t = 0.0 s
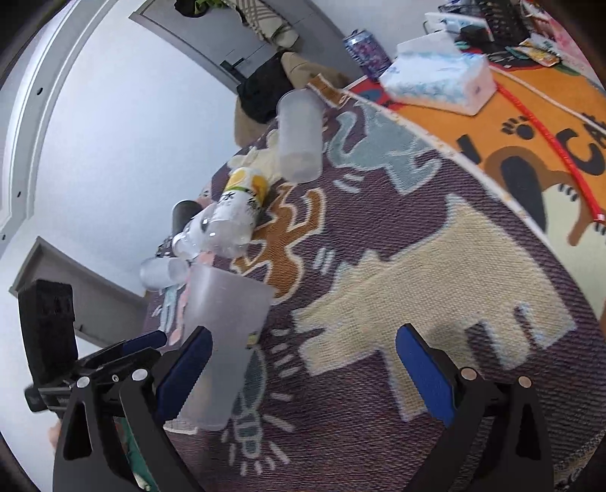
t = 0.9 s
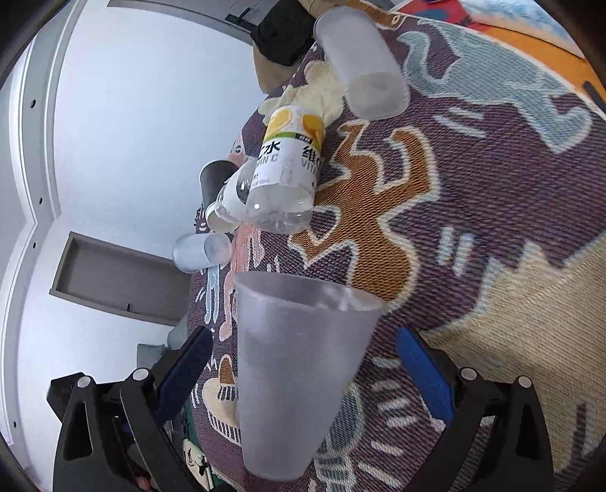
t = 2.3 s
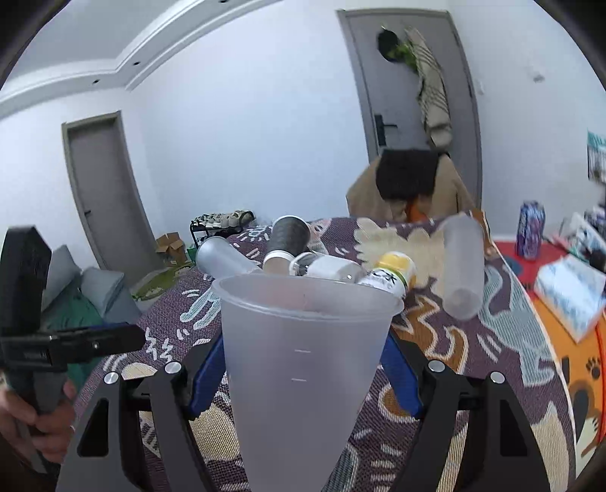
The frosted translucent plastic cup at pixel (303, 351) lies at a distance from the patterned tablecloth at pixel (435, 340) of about 23.9 cm.
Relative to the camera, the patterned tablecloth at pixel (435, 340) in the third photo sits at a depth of 23.6 cm.
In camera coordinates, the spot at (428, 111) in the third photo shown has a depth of 109.8 cm.
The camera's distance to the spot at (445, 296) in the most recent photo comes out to 25.5 cm.
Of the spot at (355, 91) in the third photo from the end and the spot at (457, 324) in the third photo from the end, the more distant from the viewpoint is the spot at (355, 91) in the third photo from the end.
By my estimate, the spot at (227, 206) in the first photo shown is 29.1 cm from the camera.
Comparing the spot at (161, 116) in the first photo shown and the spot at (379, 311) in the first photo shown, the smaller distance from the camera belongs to the spot at (379, 311) in the first photo shown.
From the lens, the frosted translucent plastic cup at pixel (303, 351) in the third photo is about 7.2 cm away.
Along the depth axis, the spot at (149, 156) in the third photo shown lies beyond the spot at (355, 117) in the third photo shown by 59.3 cm.
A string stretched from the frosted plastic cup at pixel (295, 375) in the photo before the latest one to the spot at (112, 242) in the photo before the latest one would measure 308.1 cm.
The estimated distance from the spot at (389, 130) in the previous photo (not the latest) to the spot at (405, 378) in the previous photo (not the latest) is 18.7 cm.
